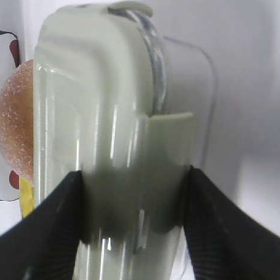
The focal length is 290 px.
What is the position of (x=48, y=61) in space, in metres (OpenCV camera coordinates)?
(-0.041, -0.036, 0.131)

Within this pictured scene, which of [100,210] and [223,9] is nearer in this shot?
[100,210]

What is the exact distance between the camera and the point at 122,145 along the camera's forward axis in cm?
9.4

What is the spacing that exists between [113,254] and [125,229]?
0.046 ft

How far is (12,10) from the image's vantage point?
0.383 meters

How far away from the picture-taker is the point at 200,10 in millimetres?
142

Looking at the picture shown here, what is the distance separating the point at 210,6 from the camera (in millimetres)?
137

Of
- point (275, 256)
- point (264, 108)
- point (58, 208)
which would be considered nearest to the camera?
point (275, 256)

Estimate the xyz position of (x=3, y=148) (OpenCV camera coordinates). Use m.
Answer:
(-0.110, 0.007, 0.235)

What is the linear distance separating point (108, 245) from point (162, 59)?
7.0 cm

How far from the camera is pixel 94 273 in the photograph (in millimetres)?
119

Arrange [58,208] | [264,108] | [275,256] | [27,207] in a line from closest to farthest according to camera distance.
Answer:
[275,256] → [58,208] → [264,108] → [27,207]

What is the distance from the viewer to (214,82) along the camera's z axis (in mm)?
139

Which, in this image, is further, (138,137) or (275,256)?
(138,137)

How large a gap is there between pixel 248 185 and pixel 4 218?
1.598 feet

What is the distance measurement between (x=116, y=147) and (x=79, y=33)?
1.82 inches

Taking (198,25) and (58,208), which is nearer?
(58,208)

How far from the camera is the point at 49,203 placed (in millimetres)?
90

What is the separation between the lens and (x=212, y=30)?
0.137m

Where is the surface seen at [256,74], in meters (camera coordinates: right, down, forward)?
(0.048, -0.027, 0.121)

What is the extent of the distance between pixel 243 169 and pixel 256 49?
51 mm

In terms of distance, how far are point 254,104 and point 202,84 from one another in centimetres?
3.0

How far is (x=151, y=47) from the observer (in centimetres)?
9.5
